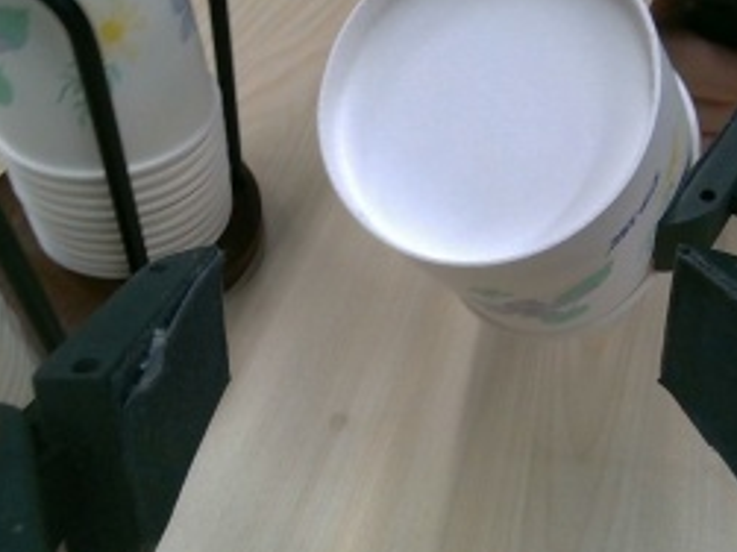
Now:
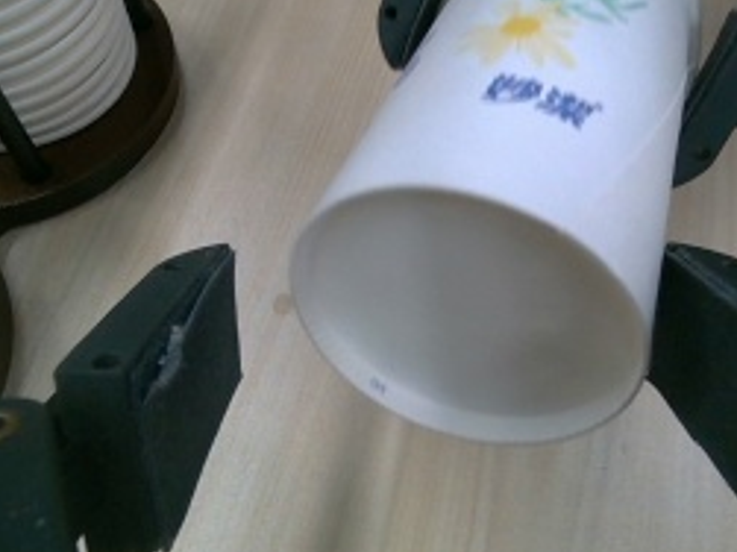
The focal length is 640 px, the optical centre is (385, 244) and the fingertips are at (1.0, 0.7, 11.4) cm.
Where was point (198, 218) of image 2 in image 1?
[270, 343]
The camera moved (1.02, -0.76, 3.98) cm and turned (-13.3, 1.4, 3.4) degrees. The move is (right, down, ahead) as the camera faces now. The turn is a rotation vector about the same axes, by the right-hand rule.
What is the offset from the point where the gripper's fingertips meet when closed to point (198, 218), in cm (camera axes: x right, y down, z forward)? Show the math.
In image 1: (270, 343)
Lens distortion: small
Corrected for the turn = (270, 343) rotated by (13.3, -1.4, -3.4) degrees = (257, 201)
Disparity in x = 257 - 198 = 59 px
Pixels from centre = 257 - 385 = -128 px
Depth = (focal length × move right - pixels from centre × move ahead) / disparity = (640 × 1.02 - (-128) × 3.98) / 59 = (652.8 - (-509.44)) / 59 = 1162.24 / 59 = 19.7 cm
Right of the camera = (x - centre x) × depth / focal length = (198 - 385) × 19.7 / 640 = -5.8 cm
Down from the camera = (y - centre y) × depth / focal length = (218 - 244) × 19.7 / 640 = -0.8 cm
Offset = (right, down, depth) - fingertips = (-5.8, -0.8, 19.7) - (1.0, 0.7, 11.4) = (-6.8, -1.5, 8.3) cm
If I closed now, would that point be between the fingertips? no
